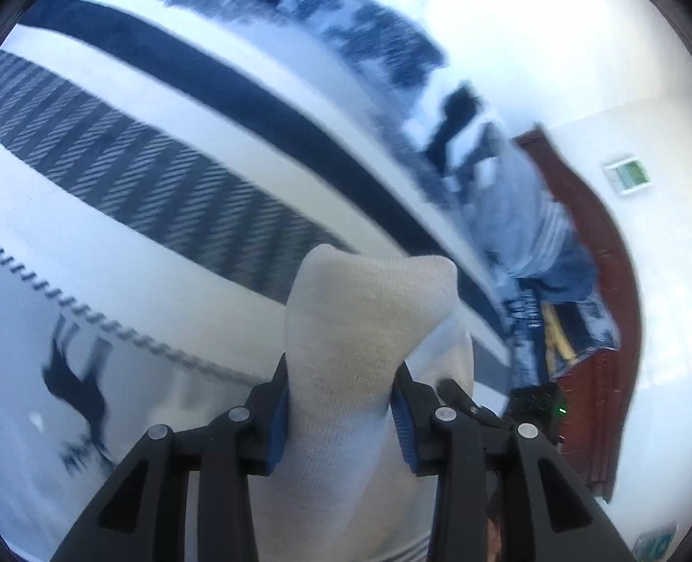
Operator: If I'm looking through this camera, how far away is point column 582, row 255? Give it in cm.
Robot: 60.6 centimetres
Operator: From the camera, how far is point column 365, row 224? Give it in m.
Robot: 0.384 metres
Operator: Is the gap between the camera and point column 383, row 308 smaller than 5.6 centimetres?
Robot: No
